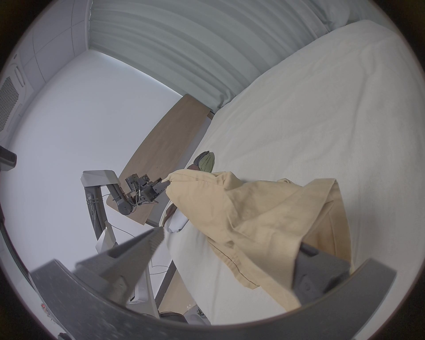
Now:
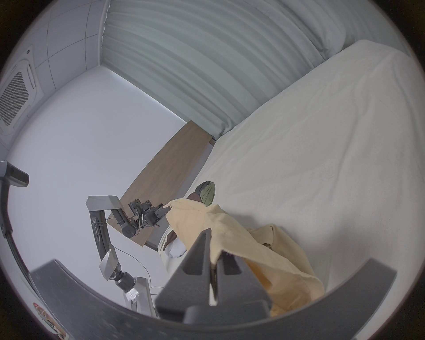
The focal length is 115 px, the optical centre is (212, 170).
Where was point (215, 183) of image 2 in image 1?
[214, 153]
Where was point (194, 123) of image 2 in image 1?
[190, 96]
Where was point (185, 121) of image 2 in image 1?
[181, 95]
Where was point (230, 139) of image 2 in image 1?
[230, 109]
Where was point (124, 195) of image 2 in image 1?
[121, 175]
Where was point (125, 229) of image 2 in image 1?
[121, 205]
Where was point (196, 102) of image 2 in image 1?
[191, 73]
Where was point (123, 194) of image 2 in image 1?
[120, 173]
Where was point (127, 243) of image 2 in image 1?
[128, 223]
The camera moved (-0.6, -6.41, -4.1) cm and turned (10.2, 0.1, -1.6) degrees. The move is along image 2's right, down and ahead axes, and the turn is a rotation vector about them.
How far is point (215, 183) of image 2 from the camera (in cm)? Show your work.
In image 1: (214, 153)
Lens distortion: small
With the camera's turn undone = (214, 153) rotated by (-10.2, -0.1, 1.6) degrees = (214, 174)
Disparity in y = 174 - 183 = -9 px, too small to triangulate
Depth by eye ≈ 71.3 cm
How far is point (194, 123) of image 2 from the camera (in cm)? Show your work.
In image 1: (190, 96)
Lens distortion: too large to triangulate
Depth by eye ≈ 148.8 cm
